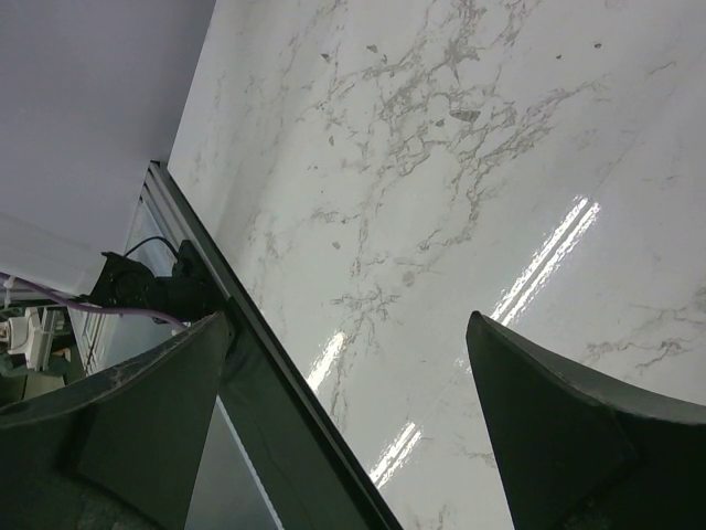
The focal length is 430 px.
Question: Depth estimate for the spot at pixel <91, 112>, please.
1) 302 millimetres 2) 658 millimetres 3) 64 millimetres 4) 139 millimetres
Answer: 2)

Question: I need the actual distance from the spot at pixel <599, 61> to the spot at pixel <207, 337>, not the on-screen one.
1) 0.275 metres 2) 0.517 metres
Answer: 1)

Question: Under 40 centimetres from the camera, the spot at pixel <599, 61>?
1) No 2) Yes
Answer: 2)

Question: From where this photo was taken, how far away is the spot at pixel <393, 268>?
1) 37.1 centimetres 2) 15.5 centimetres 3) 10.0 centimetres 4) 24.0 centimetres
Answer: 1)

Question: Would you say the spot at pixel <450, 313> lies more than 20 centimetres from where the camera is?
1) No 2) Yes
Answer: 2)

